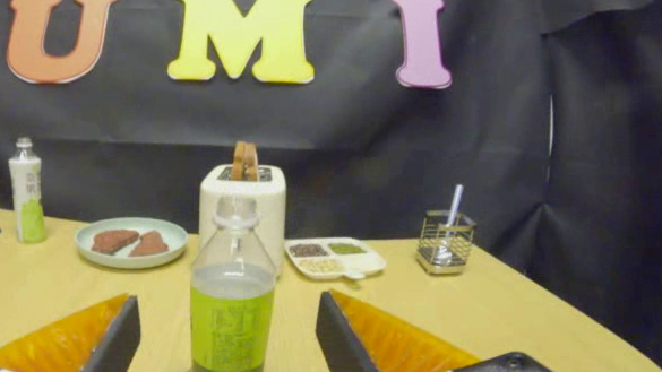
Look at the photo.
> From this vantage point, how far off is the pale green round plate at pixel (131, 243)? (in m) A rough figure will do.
Depth: 0.57 meters.
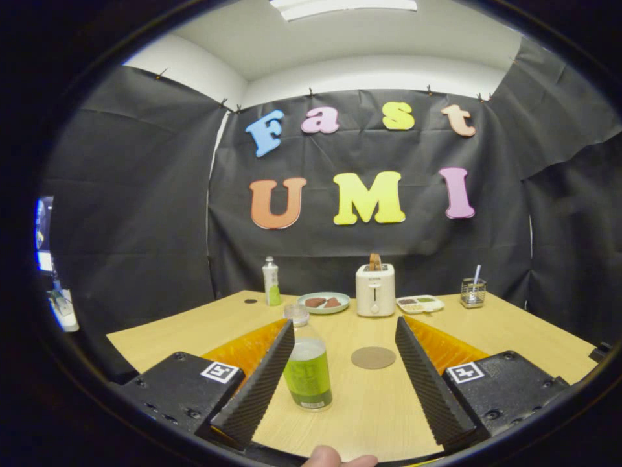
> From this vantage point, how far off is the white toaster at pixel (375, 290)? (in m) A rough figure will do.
Depth: 0.58 meters.
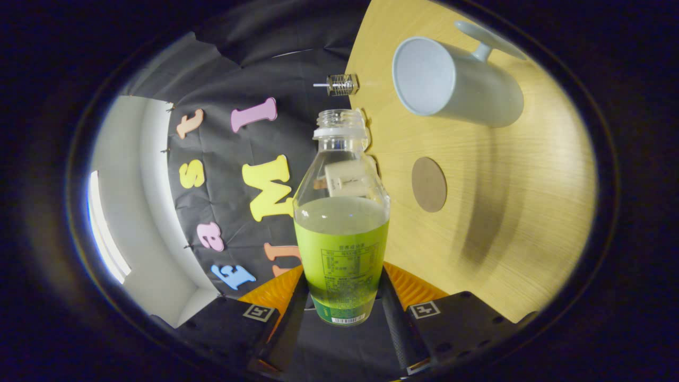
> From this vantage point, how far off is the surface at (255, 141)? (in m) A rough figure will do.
Depth: 0.67 meters.
